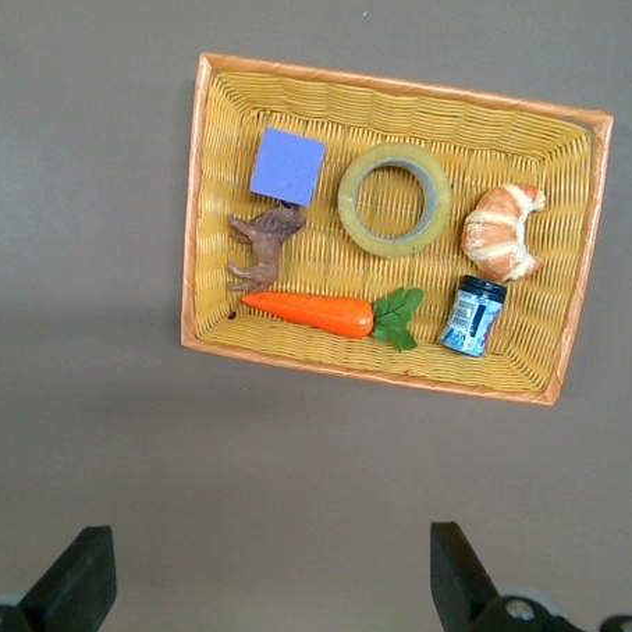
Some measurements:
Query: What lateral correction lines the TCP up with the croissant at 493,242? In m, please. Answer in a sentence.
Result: With respect to the gripper tips, the lateral displacement of the croissant at 493,242 is 0.198 meters to the right.
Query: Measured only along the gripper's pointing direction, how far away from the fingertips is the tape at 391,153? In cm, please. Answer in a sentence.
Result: Only counting the approach direction, the tape at 391,153 is forward of the fingertip plane by 38.5 centimeters.
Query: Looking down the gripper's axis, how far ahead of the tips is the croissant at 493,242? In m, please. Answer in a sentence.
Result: Only counting the approach direction, the croissant at 493,242 is forward of the fingertip plane by 0.385 meters.
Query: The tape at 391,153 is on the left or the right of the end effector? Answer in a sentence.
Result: With respect to the fingers, the tape at 391,153 is located on the right.
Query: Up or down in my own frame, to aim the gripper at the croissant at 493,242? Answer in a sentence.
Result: In the gripper frame, pointing straight at the croissant at 493,242 requires the gripper to move up.
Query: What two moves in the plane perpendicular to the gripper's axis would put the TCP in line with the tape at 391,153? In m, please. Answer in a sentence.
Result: The in-plane displacement from the gripper axis to the tape at 391,153 amounts to 0.095 meters to the right and 0.195 meters up.
